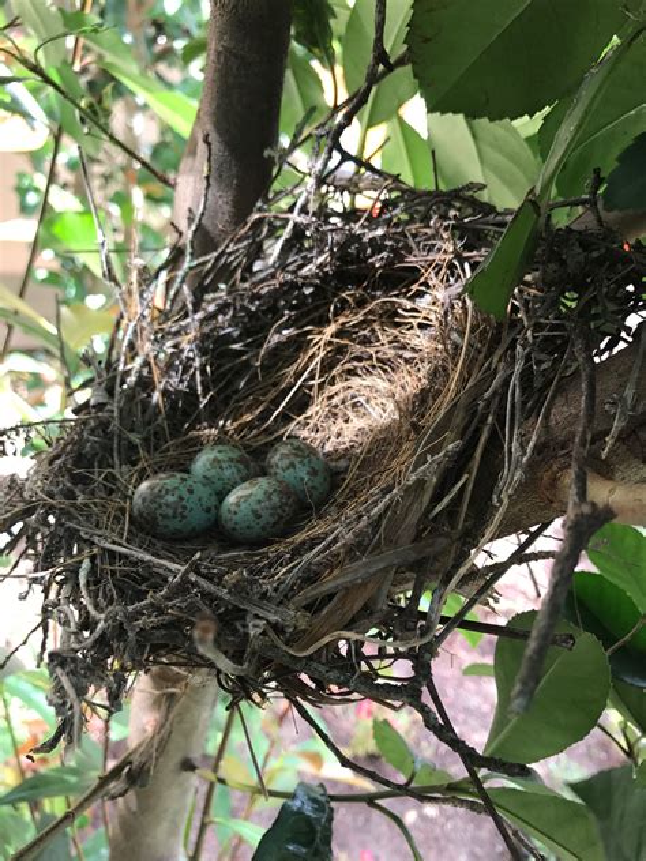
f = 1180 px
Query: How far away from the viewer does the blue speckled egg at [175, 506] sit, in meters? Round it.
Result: 0.35 m.
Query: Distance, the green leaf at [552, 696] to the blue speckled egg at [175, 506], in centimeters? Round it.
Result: 12 cm.
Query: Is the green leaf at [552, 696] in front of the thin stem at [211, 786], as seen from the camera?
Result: Yes.
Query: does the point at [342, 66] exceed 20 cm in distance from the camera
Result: Yes.
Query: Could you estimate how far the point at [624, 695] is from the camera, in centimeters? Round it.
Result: 33 cm.
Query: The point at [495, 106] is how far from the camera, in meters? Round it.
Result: 0.27 m.
